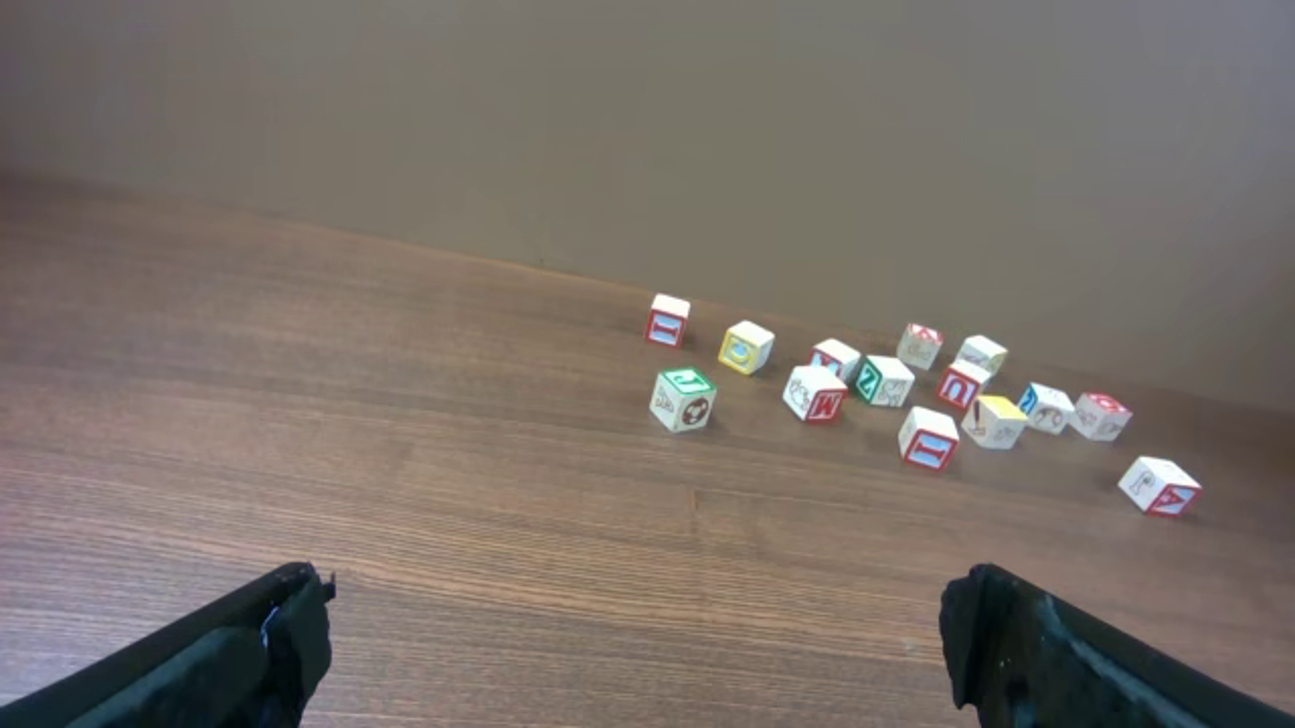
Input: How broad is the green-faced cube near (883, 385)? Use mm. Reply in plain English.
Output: The breadth of the green-faced cube near (883, 385) is about 40mm.
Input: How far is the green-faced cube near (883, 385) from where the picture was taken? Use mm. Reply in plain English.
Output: The green-faced cube near (883, 385) sits 515mm from the camera.
